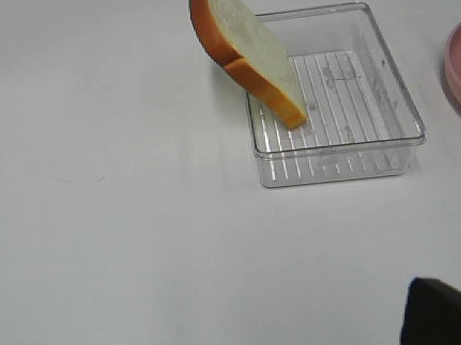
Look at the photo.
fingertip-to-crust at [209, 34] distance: 0.332 m.
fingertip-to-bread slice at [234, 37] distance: 0.347 m.
